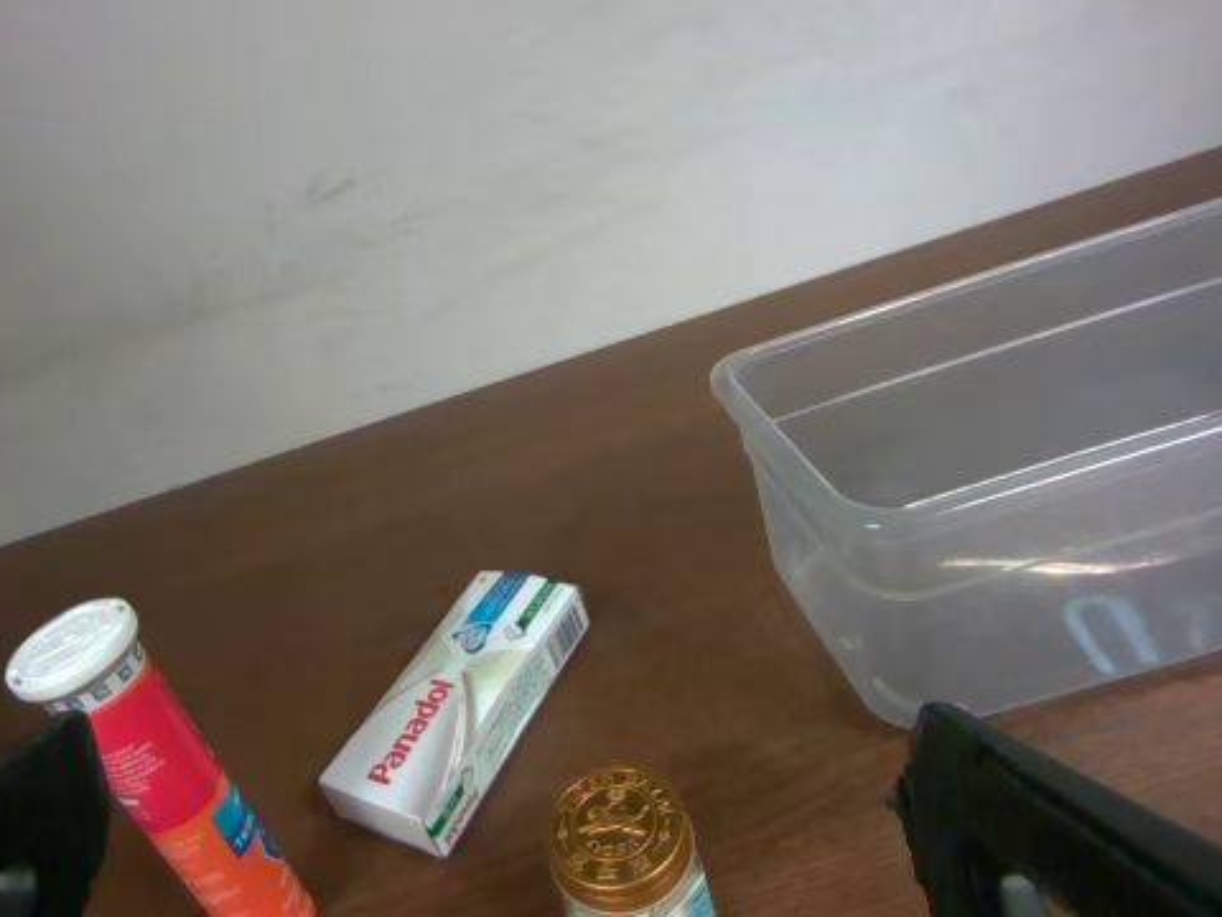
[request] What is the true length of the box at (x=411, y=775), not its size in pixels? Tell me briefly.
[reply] Estimated 118mm.
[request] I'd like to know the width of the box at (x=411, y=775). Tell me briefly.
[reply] Close to 50mm.
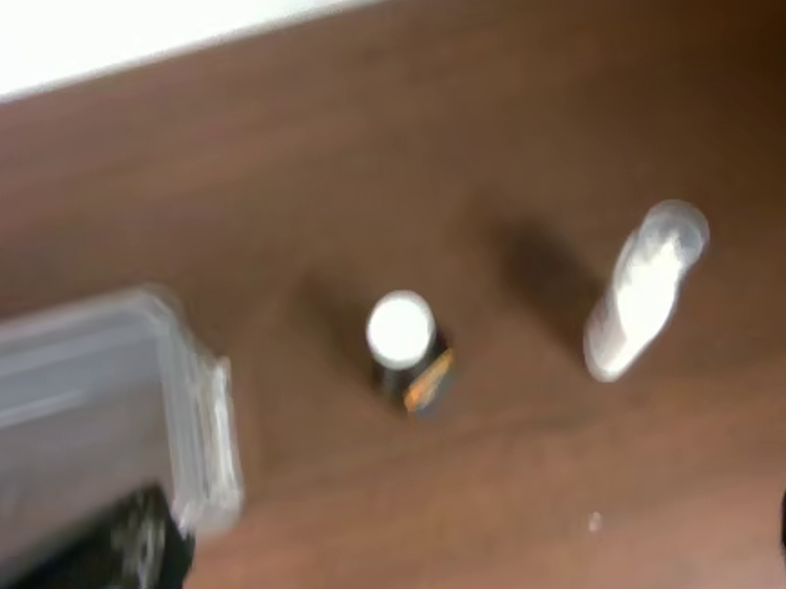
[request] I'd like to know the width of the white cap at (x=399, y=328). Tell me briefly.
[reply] Close to 33mm.
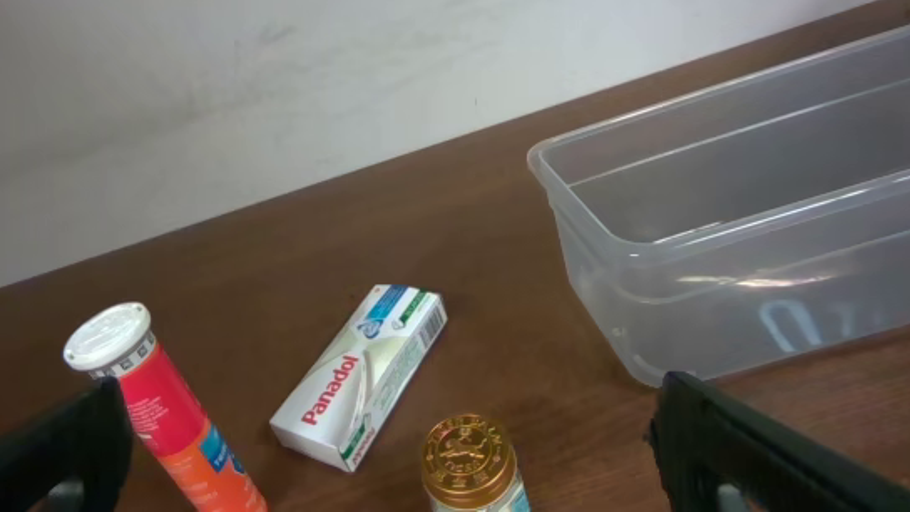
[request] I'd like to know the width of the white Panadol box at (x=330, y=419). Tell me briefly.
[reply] Close to 52mm.
